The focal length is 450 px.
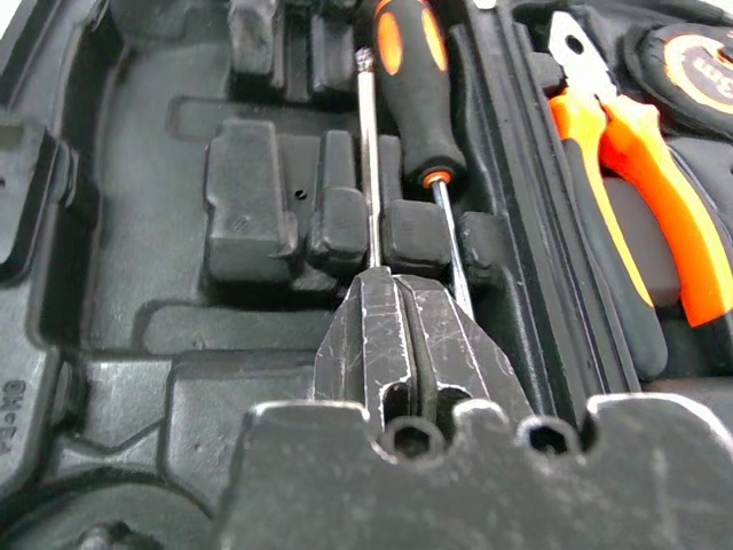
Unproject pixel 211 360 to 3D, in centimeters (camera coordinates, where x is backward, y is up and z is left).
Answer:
(-10.2, -2.0, 3.4)

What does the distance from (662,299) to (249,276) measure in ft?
0.409

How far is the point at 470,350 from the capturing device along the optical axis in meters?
0.069

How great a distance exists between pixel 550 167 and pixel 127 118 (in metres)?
0.131

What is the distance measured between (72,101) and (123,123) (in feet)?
0.054

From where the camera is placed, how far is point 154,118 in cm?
14.2

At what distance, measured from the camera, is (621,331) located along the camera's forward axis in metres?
0.118

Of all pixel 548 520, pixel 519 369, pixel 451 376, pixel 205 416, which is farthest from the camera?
pixel 519 369

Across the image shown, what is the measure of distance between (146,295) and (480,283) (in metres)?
0.090

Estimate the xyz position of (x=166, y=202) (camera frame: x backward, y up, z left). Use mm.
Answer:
(-130, 20, 56)

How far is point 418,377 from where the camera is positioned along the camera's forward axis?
66 mm

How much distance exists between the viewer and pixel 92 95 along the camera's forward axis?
132mm

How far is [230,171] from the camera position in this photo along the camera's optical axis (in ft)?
0.390

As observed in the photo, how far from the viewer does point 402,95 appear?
0.147m

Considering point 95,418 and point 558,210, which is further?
point 558,210

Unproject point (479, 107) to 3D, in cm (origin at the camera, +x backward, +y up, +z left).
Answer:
(-15.0, 5.5, -3.9)

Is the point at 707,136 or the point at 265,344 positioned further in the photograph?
the point at 707,136

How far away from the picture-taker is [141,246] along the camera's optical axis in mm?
122

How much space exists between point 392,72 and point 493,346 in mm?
112

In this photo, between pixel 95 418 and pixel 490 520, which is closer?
pixel 490 520

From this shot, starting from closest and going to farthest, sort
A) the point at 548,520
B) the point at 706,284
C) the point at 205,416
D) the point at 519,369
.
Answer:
1. the point at 548,520
2. the point at 205,416
3. the point at 519,369
4. the point at 706,284

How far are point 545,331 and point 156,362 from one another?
0.313ft

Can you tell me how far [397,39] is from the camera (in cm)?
15.5
